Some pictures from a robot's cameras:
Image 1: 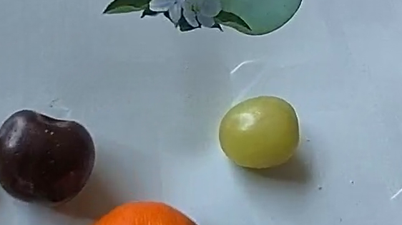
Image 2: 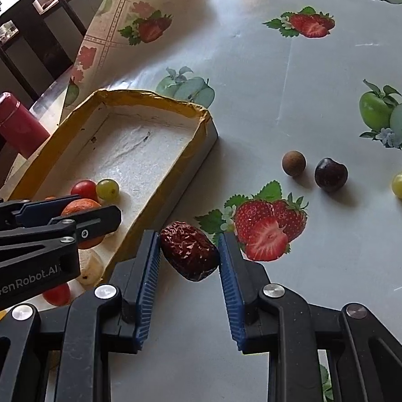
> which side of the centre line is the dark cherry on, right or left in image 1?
Left.
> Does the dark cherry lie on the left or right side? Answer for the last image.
Right.
